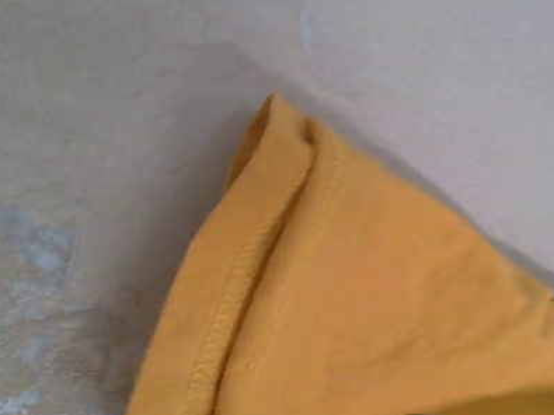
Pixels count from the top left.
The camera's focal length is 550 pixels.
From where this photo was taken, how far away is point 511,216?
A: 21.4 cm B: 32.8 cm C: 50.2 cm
A
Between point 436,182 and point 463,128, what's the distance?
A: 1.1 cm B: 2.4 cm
B
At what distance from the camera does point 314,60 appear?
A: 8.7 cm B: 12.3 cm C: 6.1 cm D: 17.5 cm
D
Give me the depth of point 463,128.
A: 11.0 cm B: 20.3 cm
B
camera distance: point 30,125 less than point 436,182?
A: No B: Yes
B
